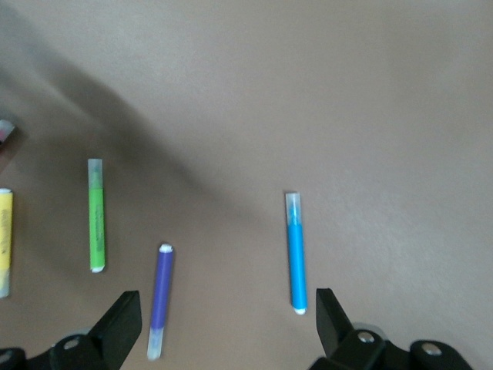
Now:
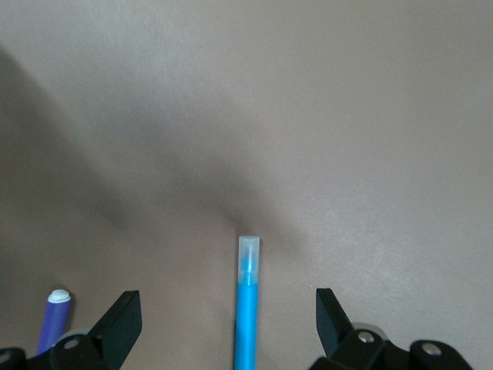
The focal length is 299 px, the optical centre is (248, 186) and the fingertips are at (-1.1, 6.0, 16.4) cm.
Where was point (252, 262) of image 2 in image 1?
[296, 210]
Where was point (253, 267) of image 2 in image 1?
[297, 213]
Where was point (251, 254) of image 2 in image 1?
[295, 205]
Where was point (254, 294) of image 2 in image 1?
[300, 231]
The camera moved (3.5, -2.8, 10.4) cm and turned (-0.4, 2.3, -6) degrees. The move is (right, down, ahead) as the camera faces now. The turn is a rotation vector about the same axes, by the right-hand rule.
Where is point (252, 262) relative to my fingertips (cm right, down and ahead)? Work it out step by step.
In image 1: (296, 210)
Lens distortion: small
Without the rotation = (296, 210) rotated by (0.4, -2.3, 6) degrees = (281, 212)
Parallax in y = 212 - 262 = -50 px
Pixels from centre = 212 - 186 = 26 px
Depth = (focal length · move down - pixels from centre · move ahead) / parallax = (299 · (-2.8) - 26 · 10.4) / (-50) = (-837.2 - 270.4) / (-50) = -1107.6 / (-50) = 22.2 cm
Right of the camera = (x - centre x) · depth / focal length = (252 - 248) · 22.2 / 299 = 0.3 cm
Down from the camera = (y - centre y) · depth / focal length = (262 - 186) · 22.2 / 299 = 5.6 cm
Offset = (right, down, depth) - fingertips = (0.3, 5.6, 22.2) - (-1.1, 6.0, 16.4) = (1.4, -0.4, 5.8) cm
Between the fingers? no
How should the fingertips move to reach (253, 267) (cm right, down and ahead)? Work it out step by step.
In image 1: (297, 213)
Lens distortion: small
Without the rotation = (297, 213) rotated by (0.4, -2.3, 6) degrees = (282, 215)
Parallax in y = 215 - 267 = -52 px
Pixels from centre = 215 - 186 = 29 px
Depth = (focal length · move down - pixels from centre · move ahead) / parallax = (299 · (-2.8) - 29 · 10.4) / (-52) = (-837.2 - 301.6) / (-52) = -1138.8 / (-52) = 21.9 cm
Right of the camera = (x - centre x) · depth / focal length = (253 - 248) · 21.9 / 299 = 0.4 cm
Down from the camera = (y - centre y) · depth / focal length = (267 - 186) · 21.9 / 299 = 5.9 cm
Offset = (right, down, depth) - fingertips = (0.4, 5.9, 21.9) - (-1.1, 6.0, 16.4) = (1.5, -0.1, 5.5) cm
Between the fingers? no
